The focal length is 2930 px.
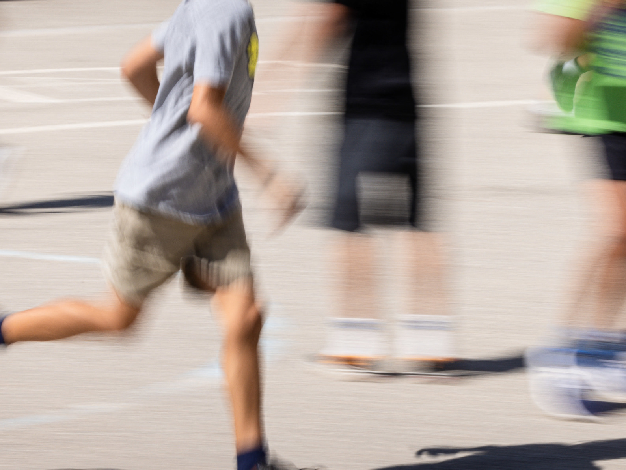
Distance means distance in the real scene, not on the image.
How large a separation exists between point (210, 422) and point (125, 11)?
23.4 meters

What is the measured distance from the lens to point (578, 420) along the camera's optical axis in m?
9.88

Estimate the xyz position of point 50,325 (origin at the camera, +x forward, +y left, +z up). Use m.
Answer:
(8.59, 0.77, -0.27)

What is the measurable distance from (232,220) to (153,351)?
2.99 m

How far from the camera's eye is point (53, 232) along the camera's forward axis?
14.9 m

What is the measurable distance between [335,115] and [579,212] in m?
4.67

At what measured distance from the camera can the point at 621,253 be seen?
988 centimetres

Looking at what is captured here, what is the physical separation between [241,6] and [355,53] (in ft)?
9.12

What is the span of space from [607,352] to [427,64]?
1391cm

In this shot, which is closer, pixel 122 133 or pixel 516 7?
pixel 122 133

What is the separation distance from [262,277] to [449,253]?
1056 millimetres

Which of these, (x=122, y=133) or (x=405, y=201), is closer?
(x=405, y=201)

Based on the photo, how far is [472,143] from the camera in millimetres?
19209

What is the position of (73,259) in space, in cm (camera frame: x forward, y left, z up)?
(1389, 114, -11)

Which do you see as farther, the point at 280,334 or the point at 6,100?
the point at 6,100

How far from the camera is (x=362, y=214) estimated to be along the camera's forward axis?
1074cm

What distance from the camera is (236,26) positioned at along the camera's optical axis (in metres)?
7.86

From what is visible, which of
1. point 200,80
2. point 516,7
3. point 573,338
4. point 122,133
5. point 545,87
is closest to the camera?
point 200,80

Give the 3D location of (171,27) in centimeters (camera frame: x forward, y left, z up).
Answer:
(806, 39, 57)

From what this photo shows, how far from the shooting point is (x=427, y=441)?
9434mm

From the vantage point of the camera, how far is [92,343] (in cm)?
1141

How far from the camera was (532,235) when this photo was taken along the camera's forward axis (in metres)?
14.8

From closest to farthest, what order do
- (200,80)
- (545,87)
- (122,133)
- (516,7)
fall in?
(200,80) < (122,133) < (545,87) < (516,7)
